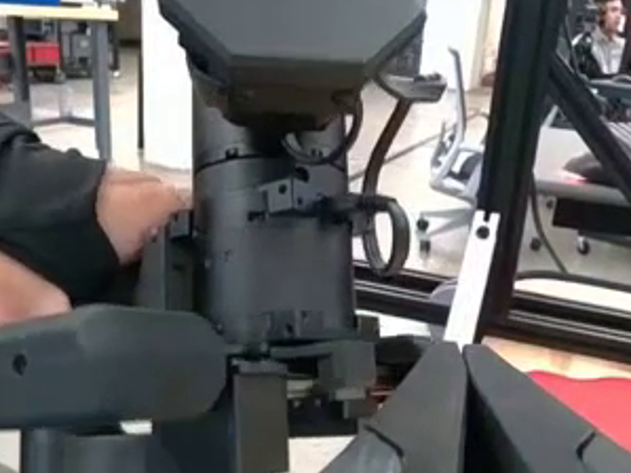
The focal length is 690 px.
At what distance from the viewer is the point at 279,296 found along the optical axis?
8.50 inches

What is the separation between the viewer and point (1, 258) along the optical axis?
0.29 metres

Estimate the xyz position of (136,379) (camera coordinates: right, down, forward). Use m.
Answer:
(-0.046, 0.037, 0.185)

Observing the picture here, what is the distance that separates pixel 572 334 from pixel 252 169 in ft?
1.37

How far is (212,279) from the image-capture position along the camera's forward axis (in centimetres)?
22.3

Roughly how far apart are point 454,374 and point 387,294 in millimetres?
523

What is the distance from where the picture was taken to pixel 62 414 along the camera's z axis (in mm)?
187

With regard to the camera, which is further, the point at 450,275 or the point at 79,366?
the point at 450,275

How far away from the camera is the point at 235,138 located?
0.730 feet

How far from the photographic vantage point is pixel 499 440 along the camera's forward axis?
0.249ft

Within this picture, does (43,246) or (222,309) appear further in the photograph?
(43,246)

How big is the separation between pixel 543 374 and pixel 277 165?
36.1cm

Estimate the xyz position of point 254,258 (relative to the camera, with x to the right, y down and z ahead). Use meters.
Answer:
(-0.018, 0.007, 0.218)

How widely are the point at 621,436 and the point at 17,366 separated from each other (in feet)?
1.24

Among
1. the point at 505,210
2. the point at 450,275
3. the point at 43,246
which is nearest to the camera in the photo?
the point at 43,246

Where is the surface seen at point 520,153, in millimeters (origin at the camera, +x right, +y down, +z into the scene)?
(162, -65, 526)

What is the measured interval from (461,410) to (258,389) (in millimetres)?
131

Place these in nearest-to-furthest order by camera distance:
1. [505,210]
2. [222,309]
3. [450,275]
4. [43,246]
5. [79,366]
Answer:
[79,366], [222,309], [43,246], [505,210], [450,275]

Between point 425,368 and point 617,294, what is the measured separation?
611 millimetres

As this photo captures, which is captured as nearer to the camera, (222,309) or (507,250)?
(222,309)

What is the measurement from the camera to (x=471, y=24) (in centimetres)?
495.9

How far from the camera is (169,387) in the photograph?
0.19 meters

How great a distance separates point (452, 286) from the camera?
61.0 cm
